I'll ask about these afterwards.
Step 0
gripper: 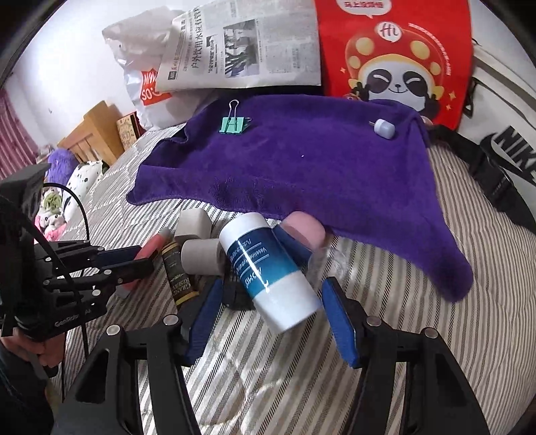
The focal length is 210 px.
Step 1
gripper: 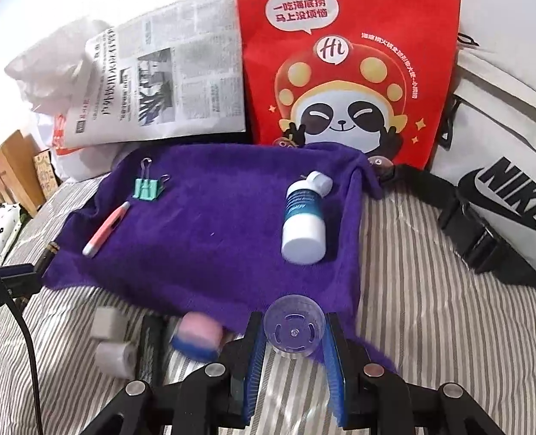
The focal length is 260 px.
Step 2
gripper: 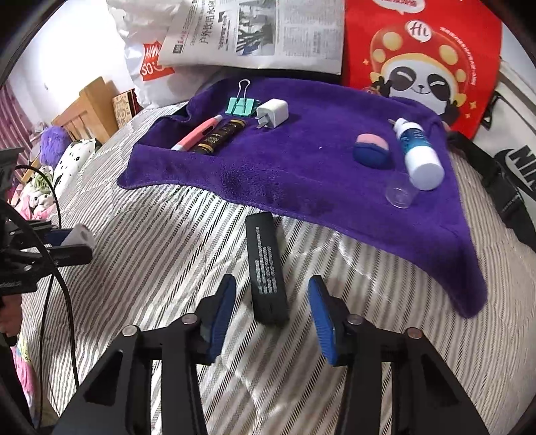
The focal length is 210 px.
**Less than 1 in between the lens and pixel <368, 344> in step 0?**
no

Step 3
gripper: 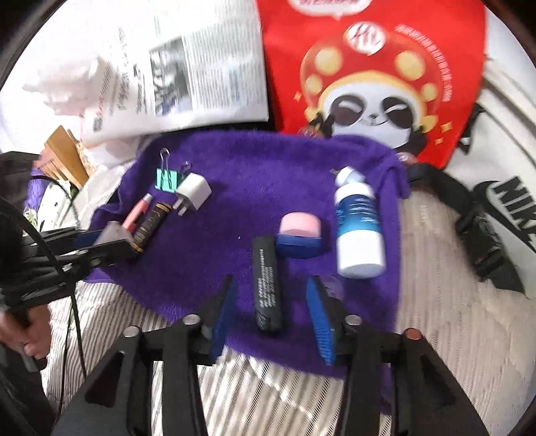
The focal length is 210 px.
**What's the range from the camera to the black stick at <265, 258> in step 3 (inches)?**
6 in

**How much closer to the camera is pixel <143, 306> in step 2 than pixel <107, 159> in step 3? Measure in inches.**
6 in

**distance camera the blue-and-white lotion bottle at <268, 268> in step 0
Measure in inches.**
4 in

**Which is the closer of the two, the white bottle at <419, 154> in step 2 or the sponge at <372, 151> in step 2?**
the white bottle

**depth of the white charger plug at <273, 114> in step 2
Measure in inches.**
8 in

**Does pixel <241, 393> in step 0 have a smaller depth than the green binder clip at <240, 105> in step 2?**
yes

